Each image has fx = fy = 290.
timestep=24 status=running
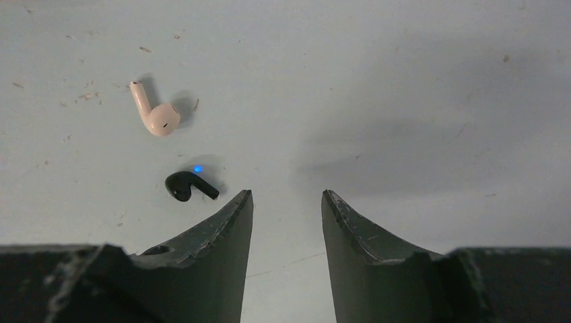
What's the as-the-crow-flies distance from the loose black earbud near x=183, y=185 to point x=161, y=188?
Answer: 1.4 centimetres
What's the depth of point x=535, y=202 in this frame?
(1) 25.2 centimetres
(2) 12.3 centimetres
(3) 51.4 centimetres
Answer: (1) 25.2 centimetres
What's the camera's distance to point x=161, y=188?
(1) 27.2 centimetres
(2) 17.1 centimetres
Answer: (2) 17.1 centimetres
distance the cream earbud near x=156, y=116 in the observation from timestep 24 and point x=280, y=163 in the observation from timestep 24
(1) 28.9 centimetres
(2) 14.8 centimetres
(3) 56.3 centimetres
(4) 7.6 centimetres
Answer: (4) 7.6 centimetres
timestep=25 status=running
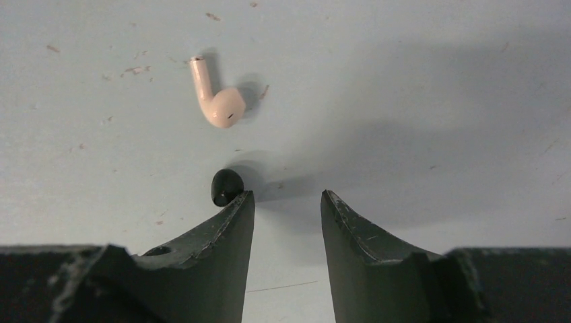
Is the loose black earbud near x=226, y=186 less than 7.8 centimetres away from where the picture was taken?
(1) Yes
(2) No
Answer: (2) No
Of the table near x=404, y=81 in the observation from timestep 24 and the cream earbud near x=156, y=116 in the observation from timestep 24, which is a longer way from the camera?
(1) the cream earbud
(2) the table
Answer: (2) the table
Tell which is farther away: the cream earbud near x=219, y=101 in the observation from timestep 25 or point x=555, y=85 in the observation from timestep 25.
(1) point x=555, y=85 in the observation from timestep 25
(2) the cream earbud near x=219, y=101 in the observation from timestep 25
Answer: (1) point x=555, y=85 in the observation from timestep 25
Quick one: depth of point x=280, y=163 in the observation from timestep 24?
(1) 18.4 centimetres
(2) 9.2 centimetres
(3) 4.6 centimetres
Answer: (1) 18.4 centimetres
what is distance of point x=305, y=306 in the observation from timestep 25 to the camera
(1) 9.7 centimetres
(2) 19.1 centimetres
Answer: (2) 19.1 centimetres
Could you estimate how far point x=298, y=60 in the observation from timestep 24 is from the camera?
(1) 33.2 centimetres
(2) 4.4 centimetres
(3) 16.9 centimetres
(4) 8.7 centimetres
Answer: (3) 16.9 centimetres
